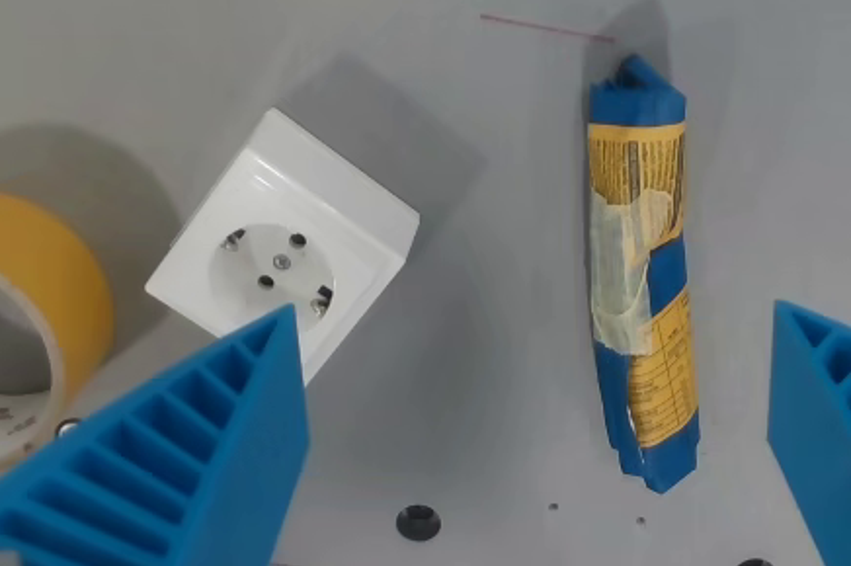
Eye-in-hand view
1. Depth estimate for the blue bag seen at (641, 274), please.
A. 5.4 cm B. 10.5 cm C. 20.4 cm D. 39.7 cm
D
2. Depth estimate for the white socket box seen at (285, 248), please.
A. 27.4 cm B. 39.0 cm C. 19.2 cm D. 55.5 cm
B
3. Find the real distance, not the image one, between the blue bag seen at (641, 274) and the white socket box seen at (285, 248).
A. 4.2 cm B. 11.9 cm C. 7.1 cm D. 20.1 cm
B
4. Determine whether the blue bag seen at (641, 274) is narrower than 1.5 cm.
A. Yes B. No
B
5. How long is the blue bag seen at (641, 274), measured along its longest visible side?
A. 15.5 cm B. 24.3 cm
A
